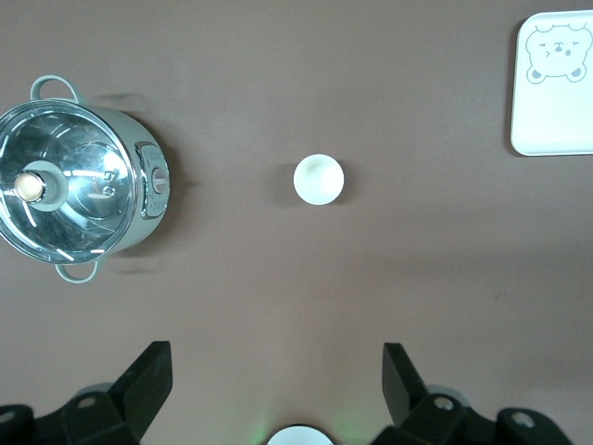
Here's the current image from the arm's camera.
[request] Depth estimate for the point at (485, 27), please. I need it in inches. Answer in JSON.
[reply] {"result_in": 23}
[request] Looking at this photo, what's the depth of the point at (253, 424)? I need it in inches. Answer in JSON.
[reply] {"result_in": 29}
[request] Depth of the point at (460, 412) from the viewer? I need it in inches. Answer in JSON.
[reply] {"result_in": 4}
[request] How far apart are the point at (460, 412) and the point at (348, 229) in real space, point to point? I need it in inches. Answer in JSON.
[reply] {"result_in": 22}
